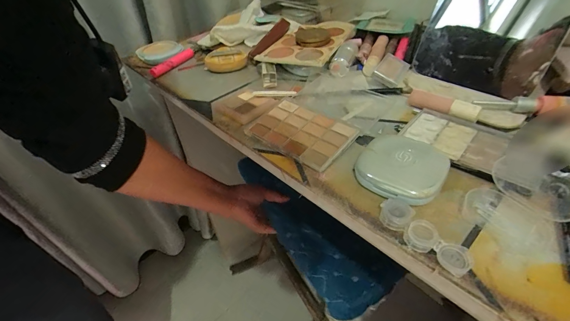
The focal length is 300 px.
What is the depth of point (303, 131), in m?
0.322
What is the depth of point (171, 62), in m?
0.486
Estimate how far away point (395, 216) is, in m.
0.234
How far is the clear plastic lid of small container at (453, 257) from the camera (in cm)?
21.0
